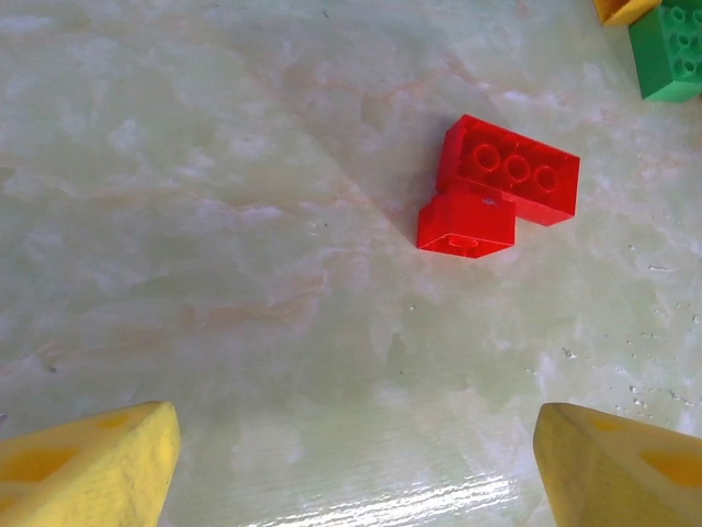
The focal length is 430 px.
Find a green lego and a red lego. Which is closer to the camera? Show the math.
Green lego: at (666, 37), depth ~ 24.3 cm
Red lego: at (488, 159), depth ~ 20.0 cm
Depths: 20.0 < 24.3
Answer: red lego
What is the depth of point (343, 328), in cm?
18.6
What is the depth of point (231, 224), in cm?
18.2
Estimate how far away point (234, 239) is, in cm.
18.1
